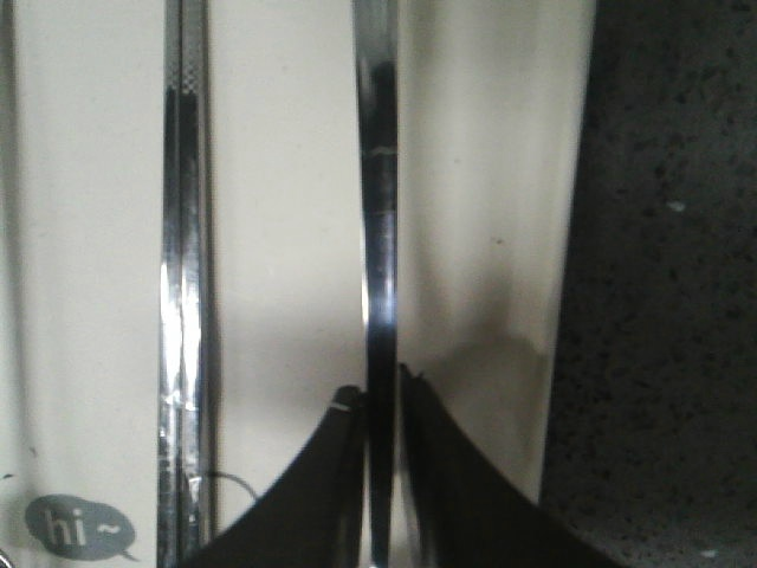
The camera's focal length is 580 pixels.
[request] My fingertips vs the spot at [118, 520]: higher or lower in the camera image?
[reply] higher
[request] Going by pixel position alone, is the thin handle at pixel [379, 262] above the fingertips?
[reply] yes
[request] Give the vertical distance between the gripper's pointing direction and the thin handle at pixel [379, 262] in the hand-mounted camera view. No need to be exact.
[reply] 3 centimeters up
